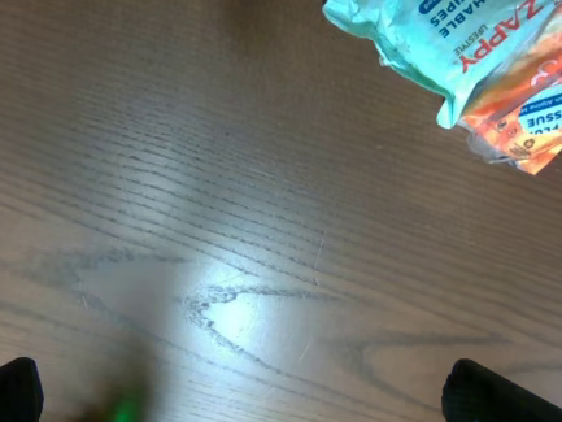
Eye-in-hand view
<question>After releasing the teal packet at (447, 39), which way in the camera image should the wrist move to get to the orange packet at (558, 87), left or right?
1: right
2: left</question>
<answer>1</answer>
<question>If the arm jogs its gripper a bit to the left in the camera image, does that move it away from or toward the orange packet at (558, 87)?
1: toward
2: away from</question>
<answer>2</answer>
<question>After a quarter turn to the left, which edge would the teal packet at (447, 39) be closer to, the bottom or top?
1: top
2: bottom</question>
<answer>1</answer>
